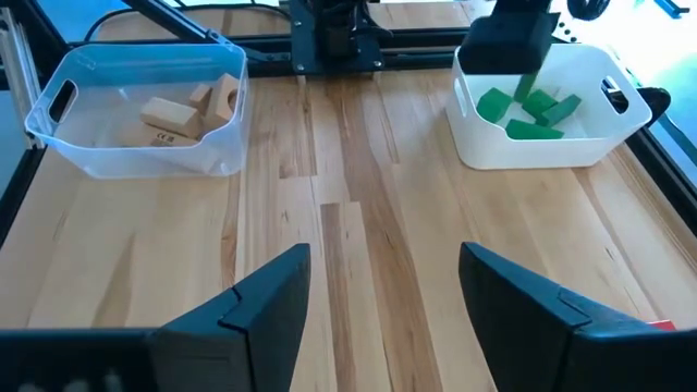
Q: Along the tool's up/down axis, how far is the green bar block at 494,101 from the gripper's pointing line?
A: 11 mm up
Q: How far left or right should I steer the arm to line up with the green bar block at 494,101?
A. 166 mm to the left
B. 166 mm to the right
A: B
Q: Is the plain wood block at 166,114 on the gripper's right or left side?
A. right
B. left
A: B
Q: How far forward, along the gripper's axis, is the green bar block at 494,101 from the tips of the jaws?
A. 370 mm
B. 176 mm
A: A
